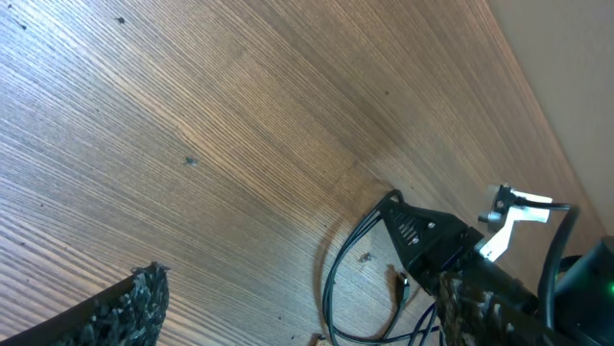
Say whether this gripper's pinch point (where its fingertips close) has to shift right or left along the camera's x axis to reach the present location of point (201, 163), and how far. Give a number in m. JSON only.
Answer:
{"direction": "left", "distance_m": 0.096}

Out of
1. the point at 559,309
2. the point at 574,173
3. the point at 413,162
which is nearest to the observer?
the point at 559,309

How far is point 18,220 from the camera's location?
0.233m

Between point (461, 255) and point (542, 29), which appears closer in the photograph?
point (461, 255)

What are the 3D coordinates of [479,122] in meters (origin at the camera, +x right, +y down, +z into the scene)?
(0.243, -0.073, 0.440)

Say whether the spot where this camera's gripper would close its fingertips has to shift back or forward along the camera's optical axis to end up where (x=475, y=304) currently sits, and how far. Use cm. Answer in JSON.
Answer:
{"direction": "back", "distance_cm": 1.8}

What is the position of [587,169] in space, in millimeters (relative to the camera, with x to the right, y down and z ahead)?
(505, -8, 556)

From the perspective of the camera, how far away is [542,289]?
8.91 inches

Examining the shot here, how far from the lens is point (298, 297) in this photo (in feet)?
1.161

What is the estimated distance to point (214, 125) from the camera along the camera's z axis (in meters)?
0.284

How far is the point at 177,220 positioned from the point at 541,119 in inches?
22.10

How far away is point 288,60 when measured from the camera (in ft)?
1.001

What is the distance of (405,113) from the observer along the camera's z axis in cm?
37.9

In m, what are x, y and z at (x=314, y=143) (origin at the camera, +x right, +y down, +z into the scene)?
(0.007, -0.032, 0.332)

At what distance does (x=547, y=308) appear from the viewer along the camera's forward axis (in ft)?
0.713

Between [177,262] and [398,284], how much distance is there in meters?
0.285

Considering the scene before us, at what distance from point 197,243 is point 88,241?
0.087m

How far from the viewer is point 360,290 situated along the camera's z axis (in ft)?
1.288

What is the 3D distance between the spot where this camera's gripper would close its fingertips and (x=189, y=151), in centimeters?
21.8

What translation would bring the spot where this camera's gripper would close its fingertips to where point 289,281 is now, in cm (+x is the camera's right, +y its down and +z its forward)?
(-2.0, 8.5, 25.0)

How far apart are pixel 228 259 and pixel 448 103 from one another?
333mm

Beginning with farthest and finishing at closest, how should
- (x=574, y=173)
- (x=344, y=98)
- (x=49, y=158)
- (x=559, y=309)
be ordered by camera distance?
1. (x=574, y=173)
2. (x=344, y=98)
3. (x=49, y=158)
4. (x=559, y=309)

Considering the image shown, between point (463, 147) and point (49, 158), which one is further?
point (463, 147)

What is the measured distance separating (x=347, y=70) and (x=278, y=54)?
0.080 m

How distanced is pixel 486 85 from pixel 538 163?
194 mm

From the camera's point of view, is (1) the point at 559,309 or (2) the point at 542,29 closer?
(1) the point at 559,309

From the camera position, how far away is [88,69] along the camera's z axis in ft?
0.779
